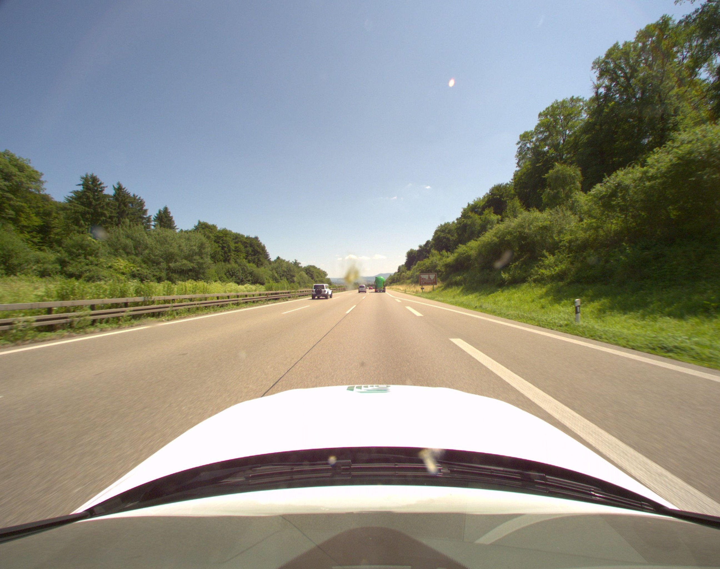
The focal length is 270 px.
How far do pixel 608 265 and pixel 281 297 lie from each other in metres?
26.5

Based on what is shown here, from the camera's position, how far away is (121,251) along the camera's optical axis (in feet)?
151

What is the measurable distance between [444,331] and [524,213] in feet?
66.7

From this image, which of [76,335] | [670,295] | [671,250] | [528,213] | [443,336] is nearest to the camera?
[443,336]

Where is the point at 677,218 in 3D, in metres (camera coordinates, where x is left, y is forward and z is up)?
(-13.84, 11.93, 2.80)

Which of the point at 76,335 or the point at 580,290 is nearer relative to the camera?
the point at 76,335

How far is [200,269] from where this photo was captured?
59723 mm

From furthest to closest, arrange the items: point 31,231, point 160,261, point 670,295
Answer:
point 31,231 → point 160,261 → point 670,295

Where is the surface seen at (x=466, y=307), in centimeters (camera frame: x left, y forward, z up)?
(-690, 1829, -165)

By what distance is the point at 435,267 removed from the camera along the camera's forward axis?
57.2 m

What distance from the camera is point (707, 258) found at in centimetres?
963

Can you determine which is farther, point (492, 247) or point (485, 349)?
point (492, 247)

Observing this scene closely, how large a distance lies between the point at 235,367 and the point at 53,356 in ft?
15.7

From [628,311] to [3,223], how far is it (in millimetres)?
78413

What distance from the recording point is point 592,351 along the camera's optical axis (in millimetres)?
5866

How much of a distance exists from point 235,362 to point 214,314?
1200 cm

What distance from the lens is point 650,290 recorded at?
10.6 metres

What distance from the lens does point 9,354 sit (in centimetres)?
650

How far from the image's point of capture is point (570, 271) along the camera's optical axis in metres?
16.8

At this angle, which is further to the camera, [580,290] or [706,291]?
[580,290]

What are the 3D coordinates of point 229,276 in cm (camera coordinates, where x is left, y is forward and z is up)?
(3845, 7630, 167)

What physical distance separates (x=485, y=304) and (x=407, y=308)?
519 cm

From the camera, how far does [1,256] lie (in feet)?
118
